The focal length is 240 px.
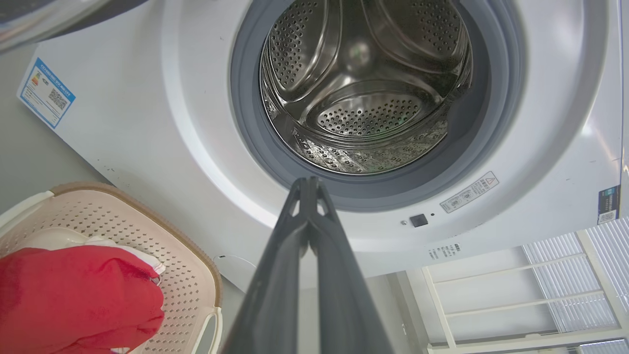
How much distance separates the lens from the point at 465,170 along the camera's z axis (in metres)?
0.329

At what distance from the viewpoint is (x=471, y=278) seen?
5.723 ft

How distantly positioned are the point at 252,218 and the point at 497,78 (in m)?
0.393

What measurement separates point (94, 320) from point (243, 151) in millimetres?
305

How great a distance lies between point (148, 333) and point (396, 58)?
2.517 feet

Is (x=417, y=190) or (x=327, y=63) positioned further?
(x=327, y=63)

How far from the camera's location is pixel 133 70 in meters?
0.302

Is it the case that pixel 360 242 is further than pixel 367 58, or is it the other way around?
pixel 367 58

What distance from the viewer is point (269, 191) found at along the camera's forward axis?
0.411 m

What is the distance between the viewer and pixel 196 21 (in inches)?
10.89

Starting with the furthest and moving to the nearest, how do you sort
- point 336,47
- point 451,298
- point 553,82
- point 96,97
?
point 451,298, point 336,47, point 96,97, point 553,82

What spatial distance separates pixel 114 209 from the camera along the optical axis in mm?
357

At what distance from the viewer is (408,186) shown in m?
0.372

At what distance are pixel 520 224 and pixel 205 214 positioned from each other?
507mm

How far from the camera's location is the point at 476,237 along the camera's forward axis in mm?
369

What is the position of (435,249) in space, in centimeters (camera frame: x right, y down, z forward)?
(20.1, 12.9, 39.7)

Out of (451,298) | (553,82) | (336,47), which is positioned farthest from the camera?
(451,298)

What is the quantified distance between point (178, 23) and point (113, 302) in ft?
1.262

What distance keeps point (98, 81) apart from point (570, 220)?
68.3cm

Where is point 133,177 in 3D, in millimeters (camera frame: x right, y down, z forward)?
(-316, 13, 421)

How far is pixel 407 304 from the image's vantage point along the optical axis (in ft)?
5.359

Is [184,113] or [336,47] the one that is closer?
[184,113]

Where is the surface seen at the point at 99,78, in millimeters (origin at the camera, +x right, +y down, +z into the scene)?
(-290, -125, 317)
